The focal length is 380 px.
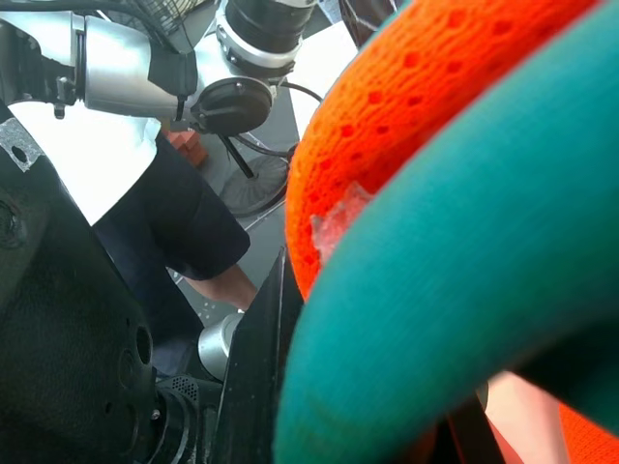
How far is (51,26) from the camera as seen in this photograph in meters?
0.243

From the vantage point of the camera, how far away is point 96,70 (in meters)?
0.260

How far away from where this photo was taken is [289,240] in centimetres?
7.0

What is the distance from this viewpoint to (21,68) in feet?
0.767

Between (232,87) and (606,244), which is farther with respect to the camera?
(232,87)

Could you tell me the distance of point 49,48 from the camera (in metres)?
0.244

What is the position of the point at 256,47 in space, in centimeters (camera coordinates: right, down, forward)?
(-3.4, -13.0, 26.8)

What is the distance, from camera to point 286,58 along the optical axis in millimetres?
281

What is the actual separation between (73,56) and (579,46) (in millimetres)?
296

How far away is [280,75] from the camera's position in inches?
11.59

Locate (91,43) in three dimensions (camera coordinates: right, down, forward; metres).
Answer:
(-0.144, -0.127, 0.256)

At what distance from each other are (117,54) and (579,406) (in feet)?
1.011

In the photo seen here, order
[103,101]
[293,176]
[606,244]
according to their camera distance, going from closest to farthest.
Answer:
[606,244]
[293,176]
[103,101]

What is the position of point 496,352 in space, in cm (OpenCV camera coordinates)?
(2.6, 1.7, 5.2)

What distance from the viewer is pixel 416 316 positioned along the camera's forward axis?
5.0cm

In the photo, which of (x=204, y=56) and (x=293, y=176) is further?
(x=204, y=56)

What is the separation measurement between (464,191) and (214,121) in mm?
287

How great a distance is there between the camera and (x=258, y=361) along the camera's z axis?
6.6cm

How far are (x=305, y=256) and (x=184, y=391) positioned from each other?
0.380 metres

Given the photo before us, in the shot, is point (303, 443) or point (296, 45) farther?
point (296, 45)

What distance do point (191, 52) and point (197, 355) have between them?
35.0 centimetres

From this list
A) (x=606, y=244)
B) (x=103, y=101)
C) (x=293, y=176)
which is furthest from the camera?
(x=103, y=101)

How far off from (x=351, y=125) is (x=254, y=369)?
0.044m
